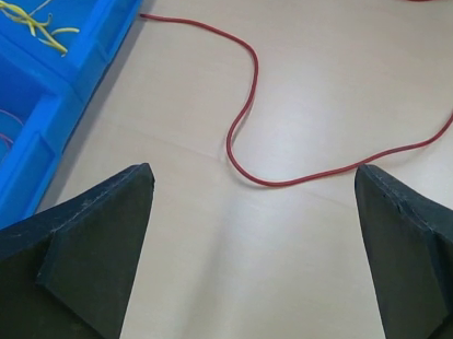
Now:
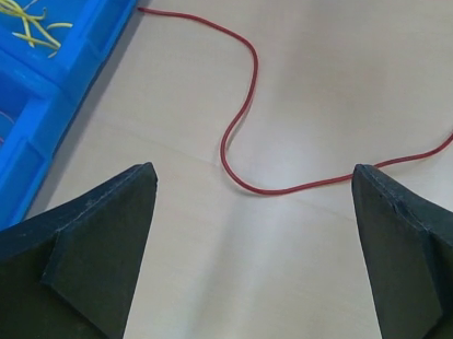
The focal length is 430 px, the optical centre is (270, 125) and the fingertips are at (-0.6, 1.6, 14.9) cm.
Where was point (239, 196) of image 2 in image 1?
[243, 189]
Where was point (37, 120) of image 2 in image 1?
[50, 116]
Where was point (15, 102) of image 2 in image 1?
[25, 101]
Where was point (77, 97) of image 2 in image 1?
[85, 97]
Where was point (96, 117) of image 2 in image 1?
[103, 116]
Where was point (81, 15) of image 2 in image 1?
[89, 19]
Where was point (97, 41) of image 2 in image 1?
[105, 42]
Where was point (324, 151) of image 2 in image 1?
[323, 144]
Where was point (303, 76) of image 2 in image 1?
[301, 75]
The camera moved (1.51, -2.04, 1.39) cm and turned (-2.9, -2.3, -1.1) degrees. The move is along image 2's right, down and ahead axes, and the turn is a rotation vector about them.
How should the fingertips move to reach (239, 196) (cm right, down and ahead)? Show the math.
Same point in image 1: (243, 189)
Lens distortion: small
Corrected for the turn = (243, 189) rotated by (2.9, 2.3, 1.1) degrees = (259, 166)
Disparity in y = 166 - 196 = -30 px
Pixels from centre = 166 - 125 = 41 px
Depth = (focal length * move down - pixels from centre * move ahead) / disparity = (430 * (-2.04) - 41 * 1.39) / (-30) = (-877.2 - 56.99) / (-30) = -934.19 / (-30) = 31.1 cm
Right of the camera = (x - centre x) * depth / focal length = (239 - 270) * 31.1 / 430 = -2.2 cm
Down from the camera = (y - centre y) * depth / focal length = (196 - 125) * 31.1 / 430 = 5.1 cm
Offset = (right, down, depth) - fingertips = (-2.2, 5.1, 31.1) - (-0.6, 1.6, 14.9) = (-1.6, 3.5, 16.2) cm
Would closing now pinch that exact spot? no
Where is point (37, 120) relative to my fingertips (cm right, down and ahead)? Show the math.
Same point in image 1: (50, 116)
Lens distortion: small
Corrected for the turn = (50, 116) rotated by (2.9, 2.3, 1.1) degrees = (71, 91)
Disparity in x = 71 - 37 = 34 px
Pixels from centre = 71 - 270 = -199 px
Depth = (focal length * move right - pixels from centre * move ahead) / disparity = (430 * 1.51 - (-199) * 1.39) / 34 = (649.3 - (-276.61)) / 34 = 925.91 / 34 = 27.2 cm
Right of the camera: about -14.9 cm
Down from the camera: about -0.3 cm
Offset = (right, down, depth) - fingertips = (-14.9, -0.3, 27.2) - (-0.6, 1.6, 14.9) = (-14.3, -1.9, 12.3) cm
Would closing now pinch that exact spot? no
